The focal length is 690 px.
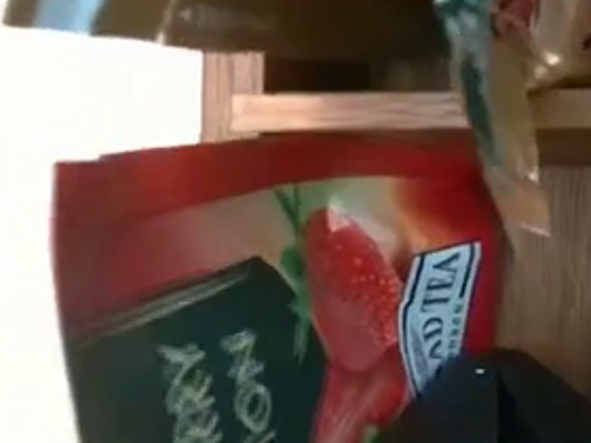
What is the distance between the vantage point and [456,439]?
0.232 ft

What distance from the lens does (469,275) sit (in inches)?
3.85

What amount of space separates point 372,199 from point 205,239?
0.024 metres

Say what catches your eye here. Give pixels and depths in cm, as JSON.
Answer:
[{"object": "red strawberry tea sachet", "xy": [279, 359], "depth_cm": 8.2}]

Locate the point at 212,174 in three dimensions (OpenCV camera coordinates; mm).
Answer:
(-9, -5, 78)

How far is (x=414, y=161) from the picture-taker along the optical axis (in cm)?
9.3

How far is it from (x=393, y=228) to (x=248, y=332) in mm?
25

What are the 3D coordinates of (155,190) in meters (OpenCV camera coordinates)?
(-0.014, -0.003, 0.073)

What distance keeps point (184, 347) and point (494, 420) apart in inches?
1.42

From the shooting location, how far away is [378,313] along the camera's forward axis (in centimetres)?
9.0

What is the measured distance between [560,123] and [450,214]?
0.022 metres

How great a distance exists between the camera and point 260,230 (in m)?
0.081

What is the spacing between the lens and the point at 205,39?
77mm

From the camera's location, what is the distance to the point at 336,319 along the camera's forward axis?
87 millimetres

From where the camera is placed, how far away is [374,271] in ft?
0.296
